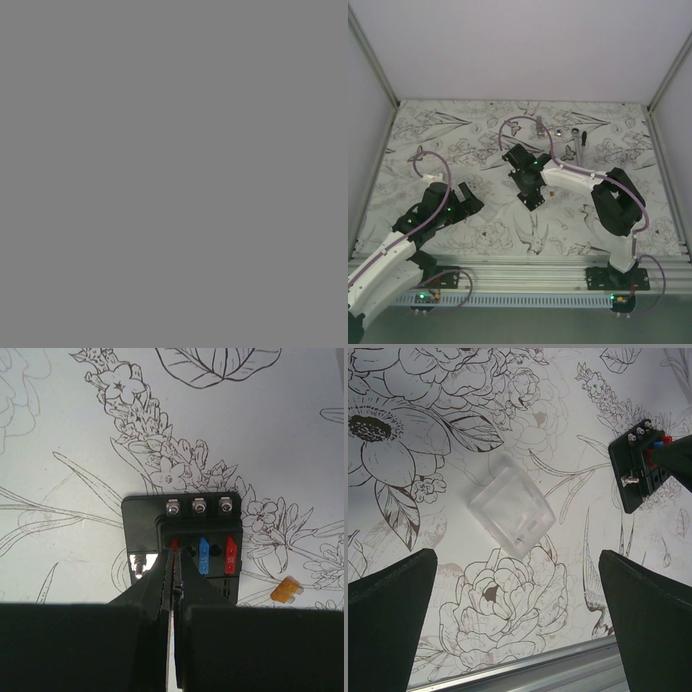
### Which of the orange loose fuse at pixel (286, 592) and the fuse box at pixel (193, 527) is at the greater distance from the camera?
The orange loose fuse.

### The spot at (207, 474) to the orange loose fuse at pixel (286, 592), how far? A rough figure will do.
11 centimeters.

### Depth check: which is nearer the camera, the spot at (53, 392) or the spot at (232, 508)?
The spot at (53, 392).

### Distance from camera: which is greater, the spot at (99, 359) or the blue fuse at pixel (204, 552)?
The blue fuse at pixel (204, 552).

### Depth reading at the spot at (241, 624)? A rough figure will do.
3 centimeters.

